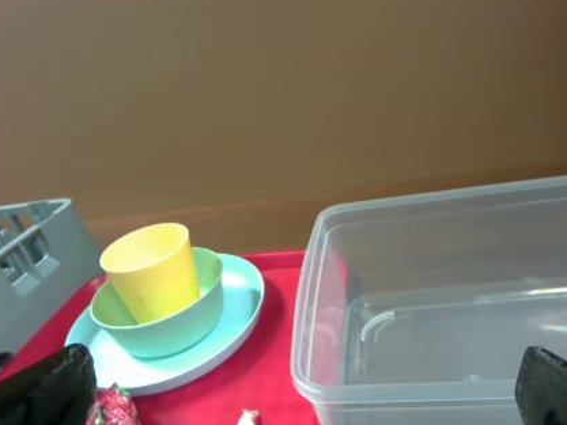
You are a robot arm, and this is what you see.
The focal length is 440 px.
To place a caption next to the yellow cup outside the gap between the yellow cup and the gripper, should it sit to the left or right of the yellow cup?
left
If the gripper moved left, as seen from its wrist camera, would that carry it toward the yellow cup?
yes
